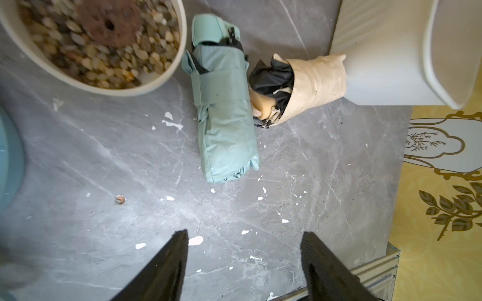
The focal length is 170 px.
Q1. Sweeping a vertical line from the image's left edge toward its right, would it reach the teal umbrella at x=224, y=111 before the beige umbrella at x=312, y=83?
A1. yes

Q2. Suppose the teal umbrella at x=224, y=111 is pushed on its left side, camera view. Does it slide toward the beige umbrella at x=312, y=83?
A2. yes

